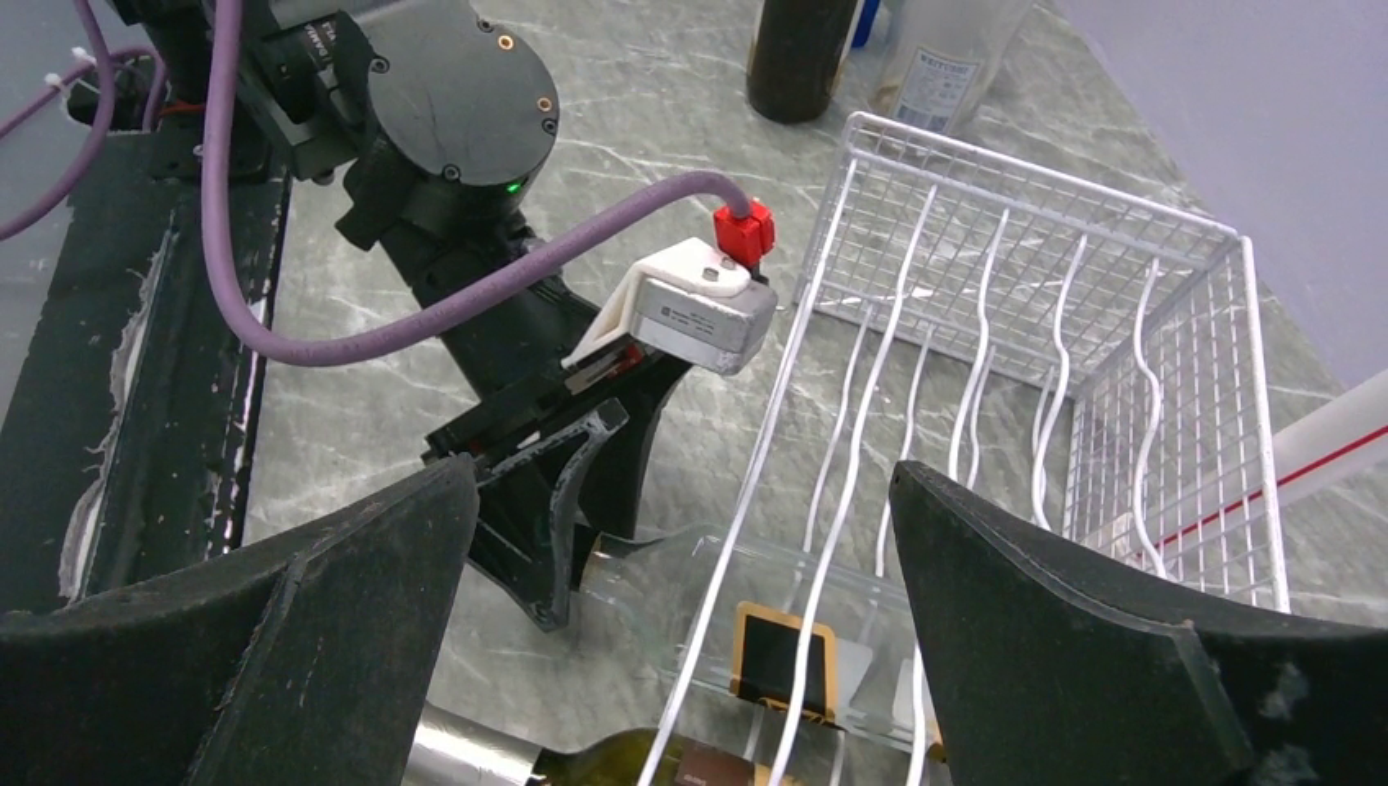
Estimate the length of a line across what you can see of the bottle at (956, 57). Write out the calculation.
Real span ≈ 8.4 cm
Edge pixels: (888, 35), (997, 71)
Span in pixels = √((997 − 888)² + (71 − 35)²) = 115 px
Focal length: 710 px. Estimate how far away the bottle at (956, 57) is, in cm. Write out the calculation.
Distance from the camera = focal length × real span ÷ span in pixels = 710 × 8.4 ÷ 115 = 51.9 cm
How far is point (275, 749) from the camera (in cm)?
8.3
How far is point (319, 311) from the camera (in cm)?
43.3
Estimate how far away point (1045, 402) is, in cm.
46.1
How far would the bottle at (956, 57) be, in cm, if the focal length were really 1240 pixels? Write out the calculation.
Distance from the camera = focal length × real span ÷ span in pixels = 1240 × 8.4 ÷ 115 = 90.6 cm
